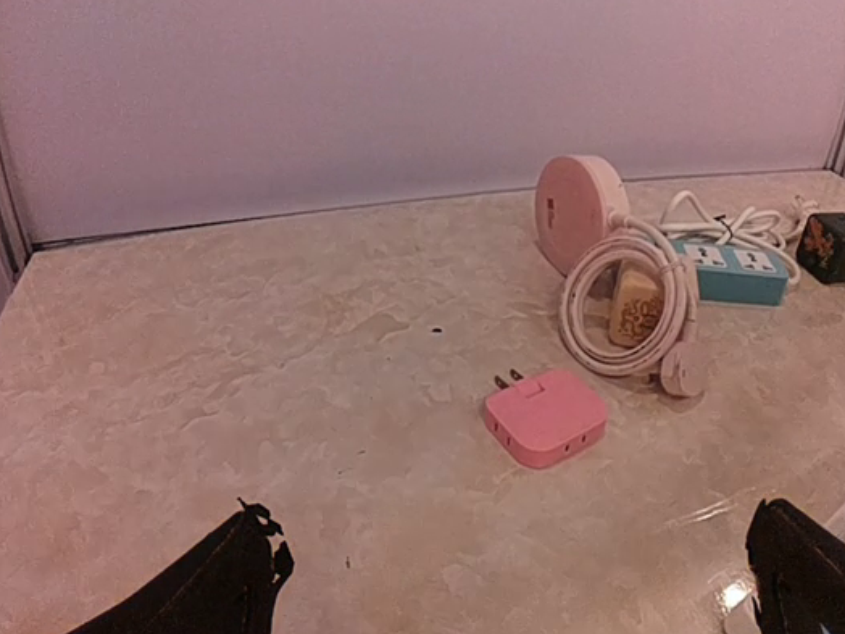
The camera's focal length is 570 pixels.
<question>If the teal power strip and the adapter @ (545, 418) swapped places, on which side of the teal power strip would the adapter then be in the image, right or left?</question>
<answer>right</answer>
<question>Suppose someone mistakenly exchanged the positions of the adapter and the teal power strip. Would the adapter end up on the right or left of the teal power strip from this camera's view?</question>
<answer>right</answer>
